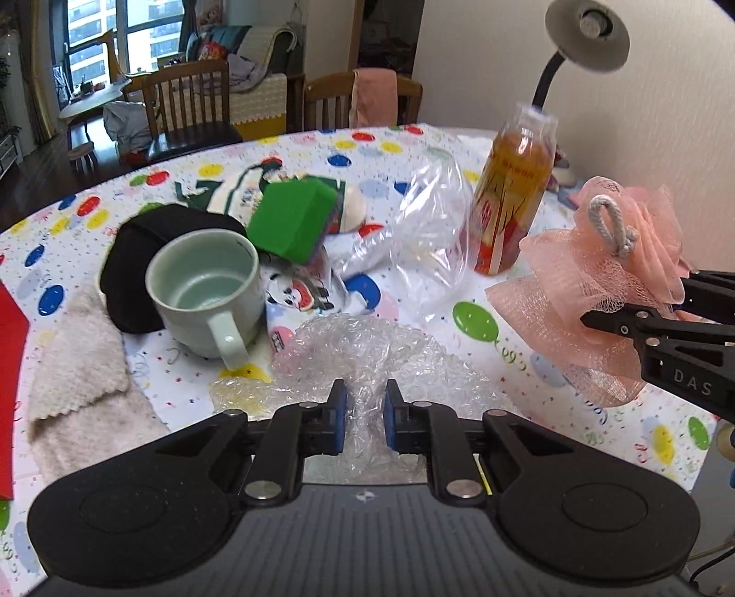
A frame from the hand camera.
1. Checking: how far is the table at pixel (578, 417) from my camera right now?
9.9 in
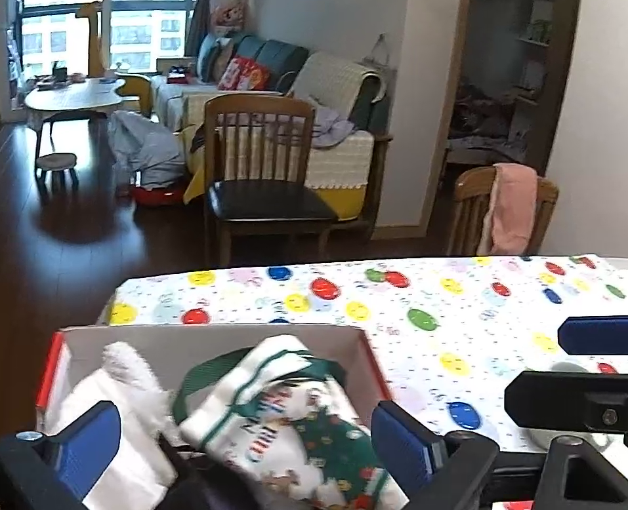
2. Checking: how far is the balloon-print tablecloth at pixel (448, 301) from my camera right now?
28.2 in
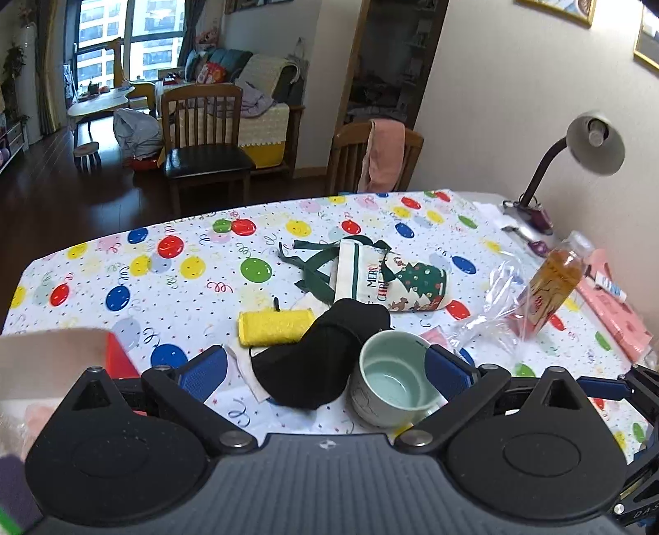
3. Checking: how far is the yellow rolled towel at pixel (274, 327) from my camera right now?
13.0 in
